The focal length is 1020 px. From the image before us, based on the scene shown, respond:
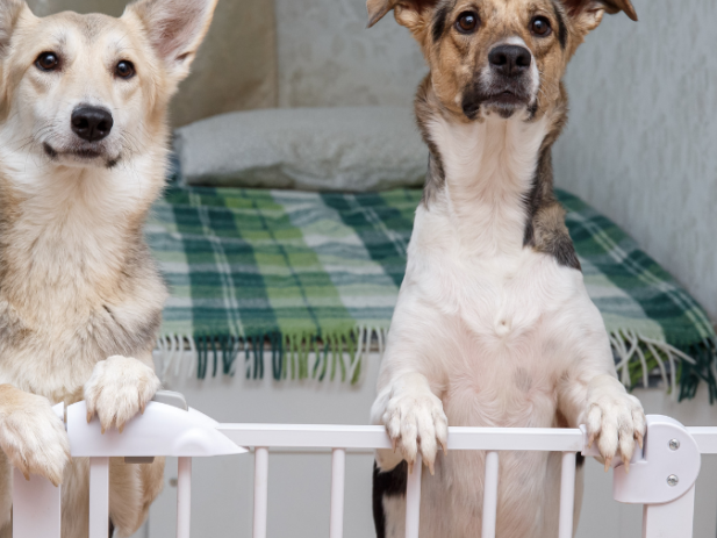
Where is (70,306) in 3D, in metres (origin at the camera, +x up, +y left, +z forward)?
(-0.05, 0.42, 1.48)

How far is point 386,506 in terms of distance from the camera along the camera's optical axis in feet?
5.56

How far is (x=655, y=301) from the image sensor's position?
2607mm

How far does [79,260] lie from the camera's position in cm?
152

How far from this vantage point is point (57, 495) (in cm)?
118

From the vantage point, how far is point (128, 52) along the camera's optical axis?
1.60 m

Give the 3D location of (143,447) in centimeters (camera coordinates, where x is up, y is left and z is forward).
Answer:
(-21, 25, 119)

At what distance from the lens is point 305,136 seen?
13.0 feet

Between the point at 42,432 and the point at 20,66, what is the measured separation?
67cm

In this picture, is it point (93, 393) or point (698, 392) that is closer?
point (93, 393)

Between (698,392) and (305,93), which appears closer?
(698,392)

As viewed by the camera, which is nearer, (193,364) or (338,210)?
(193,364)

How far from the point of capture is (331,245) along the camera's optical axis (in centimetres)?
314

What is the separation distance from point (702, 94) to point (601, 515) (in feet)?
3.86

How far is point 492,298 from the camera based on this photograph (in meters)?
1.60

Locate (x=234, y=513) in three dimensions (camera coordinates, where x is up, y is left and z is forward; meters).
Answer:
(-0.54, 0.28, 2.25)

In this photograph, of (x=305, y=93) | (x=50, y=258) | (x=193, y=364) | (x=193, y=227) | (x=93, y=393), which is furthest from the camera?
(x=305, y=93)

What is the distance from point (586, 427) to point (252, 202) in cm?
255

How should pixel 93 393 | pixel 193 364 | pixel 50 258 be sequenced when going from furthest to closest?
pixel 193 364
pixel 50 258
pixel 93 393

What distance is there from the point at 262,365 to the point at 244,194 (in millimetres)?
1639

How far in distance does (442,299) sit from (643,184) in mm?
1790

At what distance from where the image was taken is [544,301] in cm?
160

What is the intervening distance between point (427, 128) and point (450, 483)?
58cm
